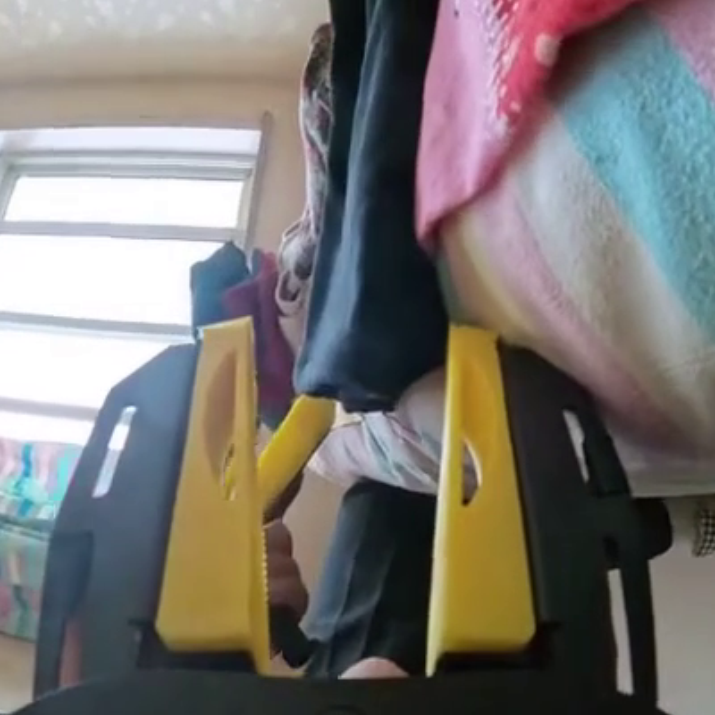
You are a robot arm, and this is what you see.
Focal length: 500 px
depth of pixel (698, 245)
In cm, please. Looks like 7.1 cm.
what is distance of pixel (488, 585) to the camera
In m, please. Somewhere near 0.066 m.
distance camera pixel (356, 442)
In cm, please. The camera is 49.0 cm from pixel (356, 442).
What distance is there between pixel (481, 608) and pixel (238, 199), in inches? Best guess: 91.3 in.
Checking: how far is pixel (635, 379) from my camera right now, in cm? 10.3 cm, roughly.
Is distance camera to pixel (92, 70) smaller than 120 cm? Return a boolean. false
